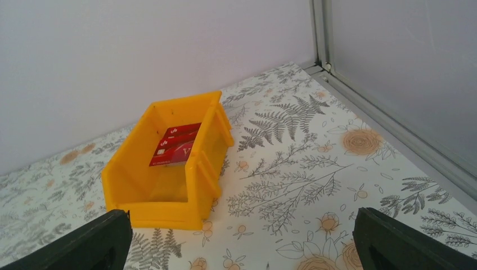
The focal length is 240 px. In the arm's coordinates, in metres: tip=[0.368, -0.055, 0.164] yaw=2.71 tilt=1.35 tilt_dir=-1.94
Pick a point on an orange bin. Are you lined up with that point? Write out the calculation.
Orange bin: pixel (166, 194)
Going straight down, the gripper lands: below the image
Offset right in the image ≈ -0.154 m
Offset up in the image ≈ 0.153 m
Image right, in the arm's axes = (cos(yaw), sin(yaw)) = (cos(2.71), sin(2.71)) = (-0.908, 0.418)
Image up, in the arm's axes = (-sin(yaw), cos(yaw)) = (-0.418, -0.908)
Move = offset right × image right + offset up × image up = -0.154 × (-0.908, 0.418) + 0.153 × (-0.418, -0.908) = (0.076, -0.203) m
Target = tip + move = (0.368, -0.055) + (0.076, -0.203) = (0.444, -0.258) m
Length of the move = √(0.076² + (-0.203)²) = 0.217 m
Lined up (within 0.02 m)? 0.217 ≥ 0.02, so no
